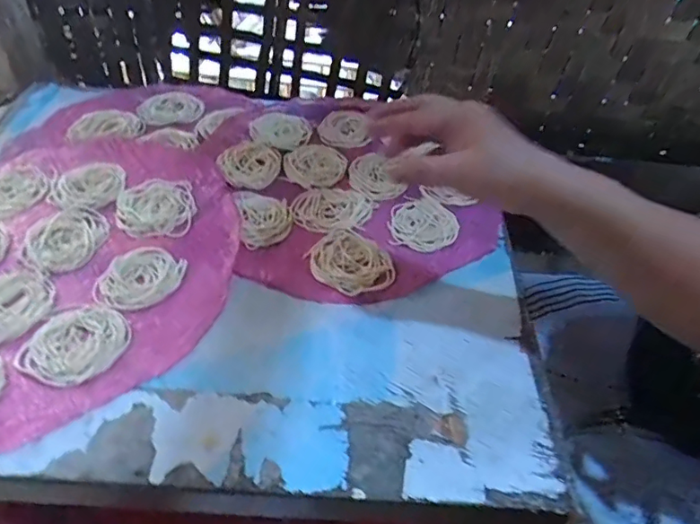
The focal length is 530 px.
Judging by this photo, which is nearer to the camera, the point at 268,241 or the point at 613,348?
the point at 268,241

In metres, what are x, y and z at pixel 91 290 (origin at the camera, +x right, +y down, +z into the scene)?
(-0.222, 0.024, 0.457)

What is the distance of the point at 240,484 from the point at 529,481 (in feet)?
0.635

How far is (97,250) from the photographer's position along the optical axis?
0.488m

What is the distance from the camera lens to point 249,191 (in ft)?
1.860

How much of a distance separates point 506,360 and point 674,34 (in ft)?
1.847

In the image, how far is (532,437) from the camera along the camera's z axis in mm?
383

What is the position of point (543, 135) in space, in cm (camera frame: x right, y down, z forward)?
(34.3, -22.4, 94.1)

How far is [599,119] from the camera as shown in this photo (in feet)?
2.826

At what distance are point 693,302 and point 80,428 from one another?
44.0 cm

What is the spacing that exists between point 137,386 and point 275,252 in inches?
6.77

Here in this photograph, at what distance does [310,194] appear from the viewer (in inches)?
22.52

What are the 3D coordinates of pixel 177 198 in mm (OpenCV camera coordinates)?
(-177, -65, 543)

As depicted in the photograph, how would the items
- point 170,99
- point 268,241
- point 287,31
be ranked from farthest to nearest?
point 287,31 → point 170,99 → point 268,241

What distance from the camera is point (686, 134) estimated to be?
836 mm

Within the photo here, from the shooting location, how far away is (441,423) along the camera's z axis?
1.278ft

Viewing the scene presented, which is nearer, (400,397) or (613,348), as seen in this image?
(400,397)

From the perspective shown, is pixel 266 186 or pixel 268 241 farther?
pixel 266 186

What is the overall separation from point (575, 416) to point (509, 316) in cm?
27.6

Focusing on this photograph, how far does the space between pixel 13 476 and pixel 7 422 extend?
1.64 inches

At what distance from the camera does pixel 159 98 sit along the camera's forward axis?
68.2cm

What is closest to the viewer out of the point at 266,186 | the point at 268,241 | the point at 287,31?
the point at 268,241

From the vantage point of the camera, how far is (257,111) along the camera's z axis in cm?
69.1
